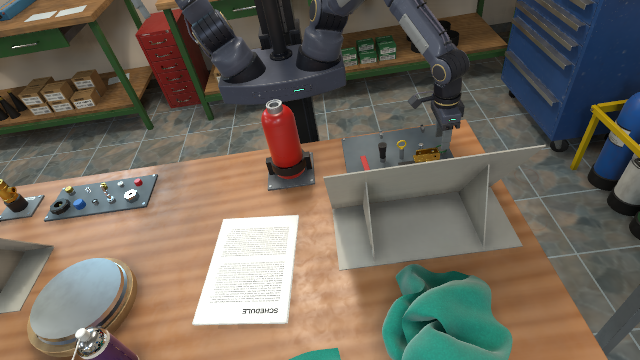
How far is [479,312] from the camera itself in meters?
0.69

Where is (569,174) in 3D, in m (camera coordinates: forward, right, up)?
(2.031, 1.335, 0.029)

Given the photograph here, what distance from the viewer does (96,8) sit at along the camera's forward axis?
7.768ft

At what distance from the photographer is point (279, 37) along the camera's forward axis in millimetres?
1396

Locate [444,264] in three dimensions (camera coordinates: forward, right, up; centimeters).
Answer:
(85.7, 28.1, -19.1)

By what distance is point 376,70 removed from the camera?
8.843 feet

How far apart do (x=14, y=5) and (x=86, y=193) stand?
2166 mm

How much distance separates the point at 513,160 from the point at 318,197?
1.634ft

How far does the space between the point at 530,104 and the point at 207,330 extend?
2163 mm

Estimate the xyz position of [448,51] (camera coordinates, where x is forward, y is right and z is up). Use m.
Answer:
(0.906, 0.307, 0.307)

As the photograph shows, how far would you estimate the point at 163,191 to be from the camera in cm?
116.8

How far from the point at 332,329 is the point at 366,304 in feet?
0.29

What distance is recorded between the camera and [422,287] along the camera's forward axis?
2.470 ft

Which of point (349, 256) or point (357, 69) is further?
point (357, 69)

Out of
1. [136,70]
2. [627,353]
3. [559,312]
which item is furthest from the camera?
[136,70]

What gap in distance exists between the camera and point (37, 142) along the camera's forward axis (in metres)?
3.02

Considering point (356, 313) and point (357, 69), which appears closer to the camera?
point (356, 313)

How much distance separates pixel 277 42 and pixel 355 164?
603mm

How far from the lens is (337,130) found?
258.8cm

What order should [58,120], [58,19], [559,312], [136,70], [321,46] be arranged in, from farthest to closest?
[136,70] > [58,120] > [58,19] > [321,46] > [559,312]

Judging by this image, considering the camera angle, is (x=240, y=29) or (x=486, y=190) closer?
(x=486, y=190)

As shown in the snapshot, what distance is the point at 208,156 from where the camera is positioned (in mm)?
2579

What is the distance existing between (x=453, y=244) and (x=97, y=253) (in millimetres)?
924
